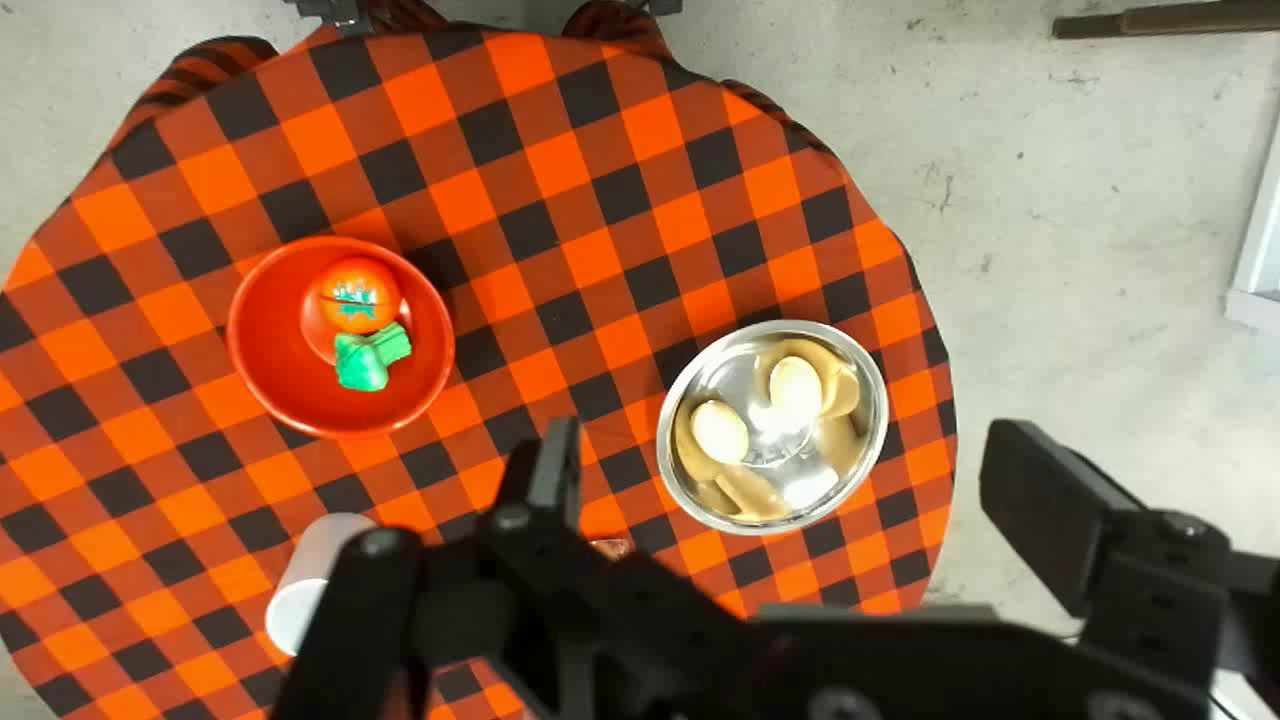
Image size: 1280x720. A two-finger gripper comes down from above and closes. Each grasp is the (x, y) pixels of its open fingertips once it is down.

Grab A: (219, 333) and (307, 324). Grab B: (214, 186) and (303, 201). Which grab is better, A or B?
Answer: A

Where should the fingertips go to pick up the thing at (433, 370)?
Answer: [[213, 286], [317, 339]]

